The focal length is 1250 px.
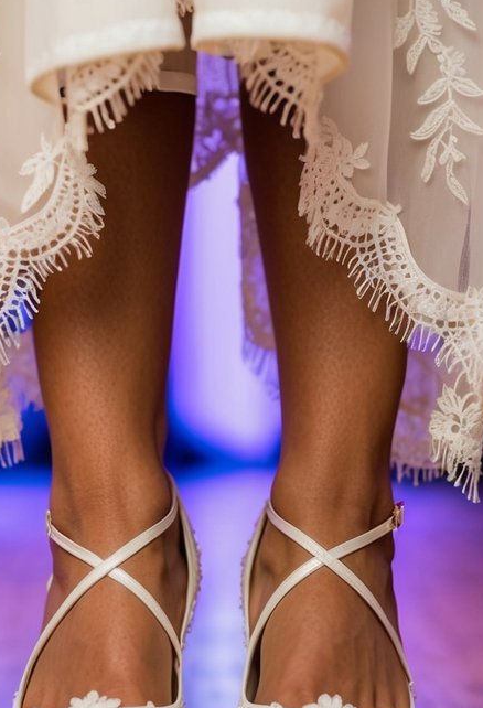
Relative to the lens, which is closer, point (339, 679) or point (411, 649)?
point (339, 679)

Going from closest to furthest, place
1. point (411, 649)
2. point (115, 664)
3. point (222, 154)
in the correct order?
1. point (115, 664)
2. point (222, 154)
3. point (411, 649)

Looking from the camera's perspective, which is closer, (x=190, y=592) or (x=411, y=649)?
(x=190, y=592)

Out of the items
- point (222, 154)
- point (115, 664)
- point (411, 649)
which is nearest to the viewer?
point (115, 664)

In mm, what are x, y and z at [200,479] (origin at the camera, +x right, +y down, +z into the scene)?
(-113, 340, 3388)

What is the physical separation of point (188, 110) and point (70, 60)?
0.57 feet

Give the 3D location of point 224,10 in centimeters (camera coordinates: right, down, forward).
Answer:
(-1, -15, 54)

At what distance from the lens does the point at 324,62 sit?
1.83 feet

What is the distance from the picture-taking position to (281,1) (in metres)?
0.54

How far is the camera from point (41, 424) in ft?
12.7

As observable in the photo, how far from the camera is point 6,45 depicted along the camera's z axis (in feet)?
2.17

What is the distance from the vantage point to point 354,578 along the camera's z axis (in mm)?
693

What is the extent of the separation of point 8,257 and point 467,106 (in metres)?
0.26

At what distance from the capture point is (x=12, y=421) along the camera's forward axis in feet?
2.58

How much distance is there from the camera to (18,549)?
180 cm

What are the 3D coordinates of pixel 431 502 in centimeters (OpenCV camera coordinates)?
(42, 33, 277)

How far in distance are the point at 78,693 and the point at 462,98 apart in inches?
14.9

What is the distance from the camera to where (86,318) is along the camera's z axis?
27.7 inches

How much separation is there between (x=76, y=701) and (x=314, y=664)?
127mm

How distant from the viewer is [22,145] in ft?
2.15

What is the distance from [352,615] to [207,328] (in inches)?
137

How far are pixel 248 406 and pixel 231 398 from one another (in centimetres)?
6
